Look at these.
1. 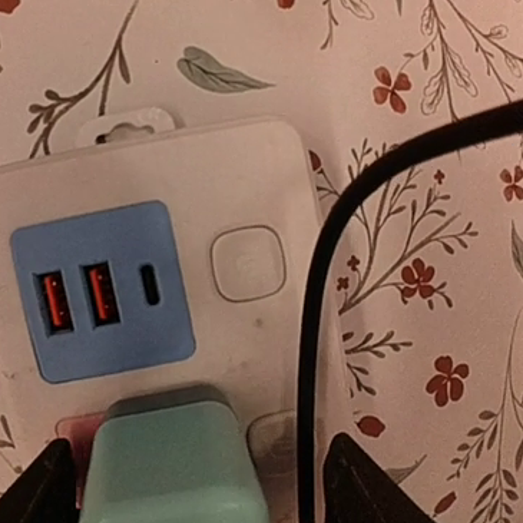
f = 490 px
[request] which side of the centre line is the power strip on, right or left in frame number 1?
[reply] left
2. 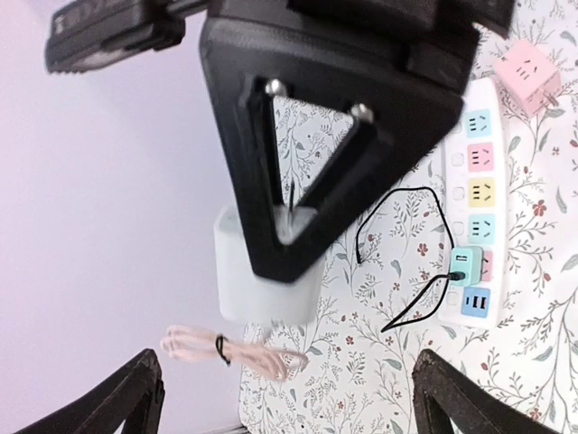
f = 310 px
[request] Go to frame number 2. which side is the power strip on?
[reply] right
